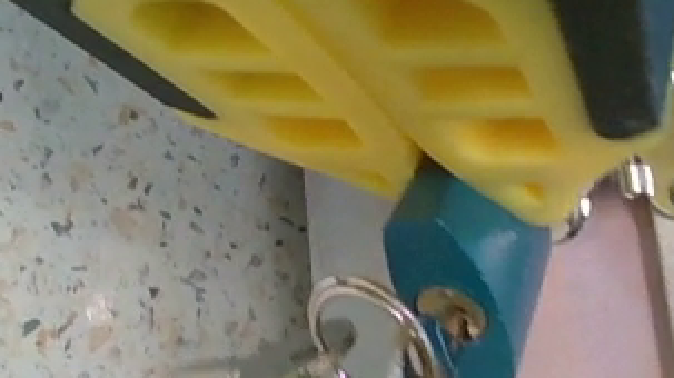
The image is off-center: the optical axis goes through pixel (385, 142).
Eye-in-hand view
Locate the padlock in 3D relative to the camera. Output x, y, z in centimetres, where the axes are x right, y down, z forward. (0.8, 1.3, 9.1)
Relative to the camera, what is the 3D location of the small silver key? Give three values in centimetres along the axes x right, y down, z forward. (-2.4, 4.3, 16.2)
